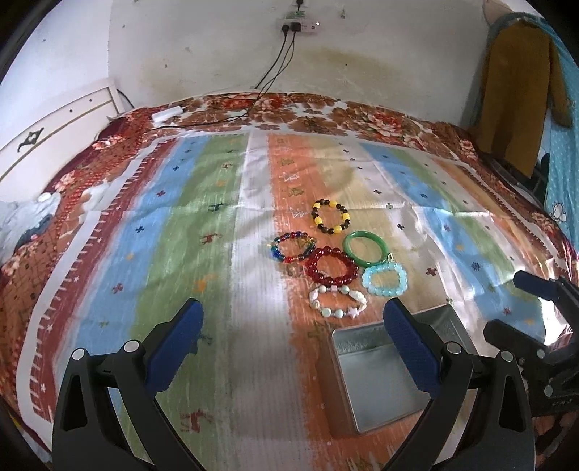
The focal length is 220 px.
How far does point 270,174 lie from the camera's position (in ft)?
1.549

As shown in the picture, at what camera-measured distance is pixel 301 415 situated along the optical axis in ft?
0.517

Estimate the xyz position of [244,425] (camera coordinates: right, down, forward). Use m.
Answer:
(-0.044, 0.164, 0.142)

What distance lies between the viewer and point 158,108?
2.499ft

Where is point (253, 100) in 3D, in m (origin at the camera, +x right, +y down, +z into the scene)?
(-0.180, -0.624, 0.852)

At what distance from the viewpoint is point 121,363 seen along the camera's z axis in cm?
5.0

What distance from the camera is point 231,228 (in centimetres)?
33.4

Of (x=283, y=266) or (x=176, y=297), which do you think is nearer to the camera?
(x=176, y=297)

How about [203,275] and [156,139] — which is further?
[156,139]

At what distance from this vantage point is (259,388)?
0.173 metres

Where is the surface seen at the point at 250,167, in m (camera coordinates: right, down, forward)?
(-0.099, -0.165, 0.487)

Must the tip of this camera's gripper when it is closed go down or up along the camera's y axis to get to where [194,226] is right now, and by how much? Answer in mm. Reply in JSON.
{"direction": "up", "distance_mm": 55}

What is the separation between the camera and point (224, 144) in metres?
0.574

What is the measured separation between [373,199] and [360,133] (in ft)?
1.672

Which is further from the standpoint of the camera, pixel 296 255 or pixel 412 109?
pixel 412 109

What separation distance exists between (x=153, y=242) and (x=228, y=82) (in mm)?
910

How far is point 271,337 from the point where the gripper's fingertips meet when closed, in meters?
0.113

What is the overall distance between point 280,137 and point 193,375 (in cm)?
64.7

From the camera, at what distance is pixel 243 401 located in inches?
6.30

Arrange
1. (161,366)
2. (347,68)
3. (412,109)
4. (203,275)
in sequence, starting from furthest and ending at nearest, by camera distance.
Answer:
(412,109) > (347,68) > (203,275) > (161,366)

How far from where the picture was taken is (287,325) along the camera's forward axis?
232 millimetres

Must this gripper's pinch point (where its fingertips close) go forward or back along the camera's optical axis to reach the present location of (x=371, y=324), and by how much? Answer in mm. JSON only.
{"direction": "forward", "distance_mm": 38}

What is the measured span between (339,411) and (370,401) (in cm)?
6.7

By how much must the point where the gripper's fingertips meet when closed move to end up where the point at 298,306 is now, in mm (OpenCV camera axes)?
(6, 43, 122)

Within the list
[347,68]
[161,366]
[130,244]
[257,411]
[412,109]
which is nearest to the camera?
[161,366]

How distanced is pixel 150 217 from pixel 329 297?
1.054ft

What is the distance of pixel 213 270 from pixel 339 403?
212 mm
